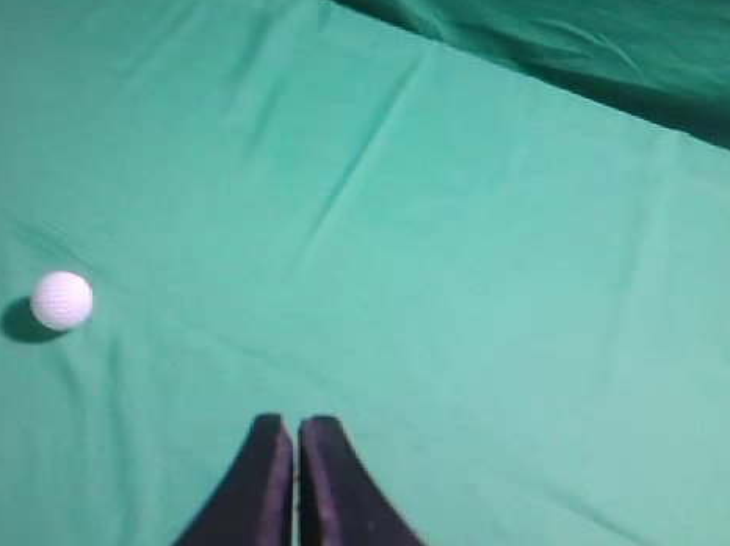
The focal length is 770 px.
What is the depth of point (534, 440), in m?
0.507
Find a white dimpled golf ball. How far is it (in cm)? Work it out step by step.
Location: (61, 301)
Endpoints: (32, 301), (91, 301)
Apparent size = 91 - 32 = 59 px
True size ≈ 4.0 cm
Depth = focal length × true size / apparent size = 770 × 4.0 / 59 = 52.2 cm
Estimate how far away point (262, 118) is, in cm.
68.1
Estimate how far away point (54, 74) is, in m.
0.720
